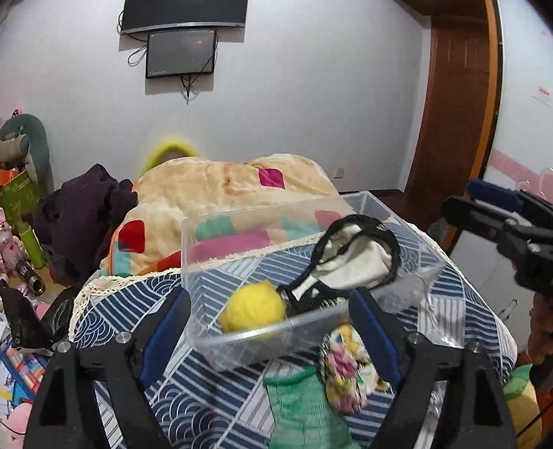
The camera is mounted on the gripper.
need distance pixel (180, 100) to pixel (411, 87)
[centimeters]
The segment joining pixel (180, 100) and pixel (411, 87) has a length of 199.5 cm.
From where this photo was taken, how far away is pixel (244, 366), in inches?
Along the camera's viewing axis, pixel (244, 366) is 7.4 in out.
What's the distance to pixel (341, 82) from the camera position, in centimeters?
The z-distance from the camera to pixel (341, 82) is 145.1 cm.
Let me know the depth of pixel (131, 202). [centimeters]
Relative to the camera, pixel (131, 202) sits at a depth of 56.3 cm.
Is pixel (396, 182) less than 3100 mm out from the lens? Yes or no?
Yes.
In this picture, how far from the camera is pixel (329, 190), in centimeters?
The z-distance from the camera to pixel (329, 190) is 82.0 cm.
